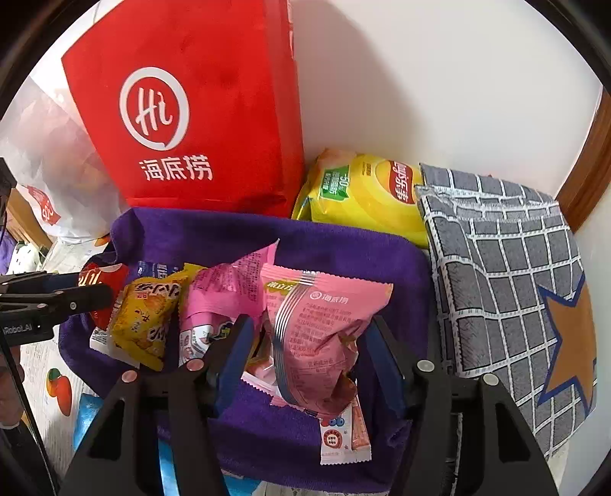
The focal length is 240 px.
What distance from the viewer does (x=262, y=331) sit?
146 mm

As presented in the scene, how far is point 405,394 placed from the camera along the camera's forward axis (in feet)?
0.210

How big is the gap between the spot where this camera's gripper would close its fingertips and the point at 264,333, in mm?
38

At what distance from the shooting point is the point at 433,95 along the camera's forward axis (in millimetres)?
189

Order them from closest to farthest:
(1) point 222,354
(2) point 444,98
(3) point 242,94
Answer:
(1) point 222,354 < (3) point 242,94 < (2) point 444,98

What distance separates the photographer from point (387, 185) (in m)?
0.227

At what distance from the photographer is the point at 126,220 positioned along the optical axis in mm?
223

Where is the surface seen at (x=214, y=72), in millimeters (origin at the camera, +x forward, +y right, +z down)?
(108, -63, -123)

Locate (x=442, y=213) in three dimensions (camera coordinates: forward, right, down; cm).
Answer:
(17.7, 11.4, -4.0)

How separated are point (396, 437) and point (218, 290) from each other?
0.149 metres

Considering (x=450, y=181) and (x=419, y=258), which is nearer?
(x=419, y=258)

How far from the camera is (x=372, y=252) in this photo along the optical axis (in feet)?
0.664

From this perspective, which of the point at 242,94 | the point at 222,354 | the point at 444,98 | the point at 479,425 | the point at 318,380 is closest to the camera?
the point at 479,425

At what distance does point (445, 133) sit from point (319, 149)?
163mm

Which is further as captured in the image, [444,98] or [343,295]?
[444,98]

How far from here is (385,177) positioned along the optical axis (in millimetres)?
232

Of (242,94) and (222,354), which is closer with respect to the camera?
(222,354)

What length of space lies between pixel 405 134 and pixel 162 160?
268mm

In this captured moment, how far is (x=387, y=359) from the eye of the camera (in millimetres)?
81

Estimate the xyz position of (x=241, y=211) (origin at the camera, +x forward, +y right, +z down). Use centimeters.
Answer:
(22.1, -6.7, -4.7)

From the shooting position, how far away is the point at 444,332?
0.171m

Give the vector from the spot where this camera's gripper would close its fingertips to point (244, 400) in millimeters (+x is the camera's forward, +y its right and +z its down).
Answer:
(20, -50, 69)

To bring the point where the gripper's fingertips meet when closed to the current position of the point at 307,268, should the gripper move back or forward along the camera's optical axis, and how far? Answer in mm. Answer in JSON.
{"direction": "forward", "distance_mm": 87}

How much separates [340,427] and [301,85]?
30.8 centimetres

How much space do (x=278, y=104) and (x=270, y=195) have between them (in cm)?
8.4

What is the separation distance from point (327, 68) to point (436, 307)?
263 mm

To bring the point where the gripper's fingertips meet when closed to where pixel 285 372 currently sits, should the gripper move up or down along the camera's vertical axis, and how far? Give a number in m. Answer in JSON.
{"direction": "down", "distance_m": 0.019}
